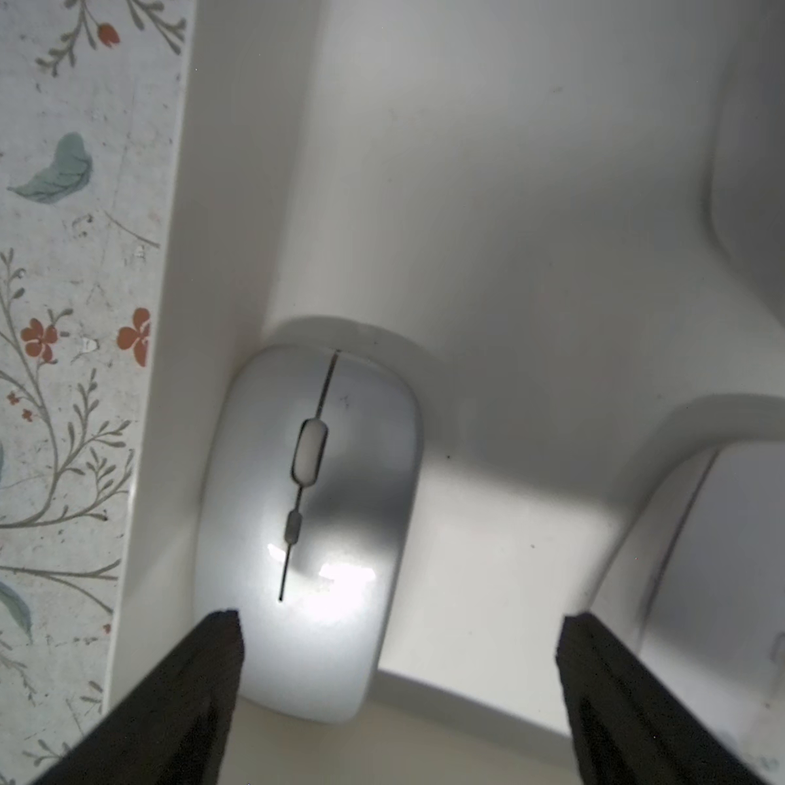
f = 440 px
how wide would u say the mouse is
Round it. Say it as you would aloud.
six centimetres

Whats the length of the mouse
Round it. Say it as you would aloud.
ten centimetres

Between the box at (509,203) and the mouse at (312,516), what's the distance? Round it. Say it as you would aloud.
nine centimetres

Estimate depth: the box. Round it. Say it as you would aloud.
eleven centimetres

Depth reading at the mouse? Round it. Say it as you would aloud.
eleven centimetres

